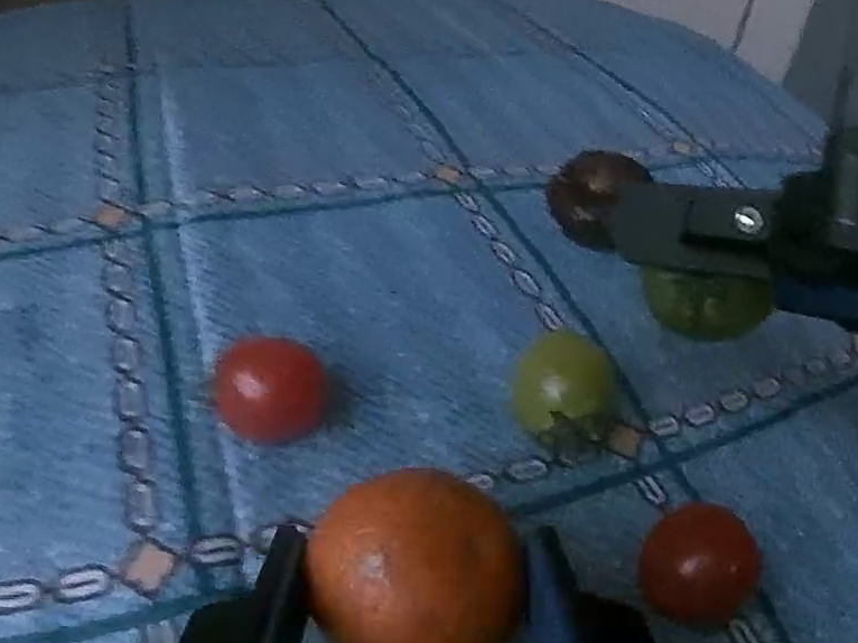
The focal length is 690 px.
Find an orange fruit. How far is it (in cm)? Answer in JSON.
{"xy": [411, 576], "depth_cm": 10.2}
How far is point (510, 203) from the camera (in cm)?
25.4
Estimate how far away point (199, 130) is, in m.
0.258
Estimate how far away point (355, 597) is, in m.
0.102
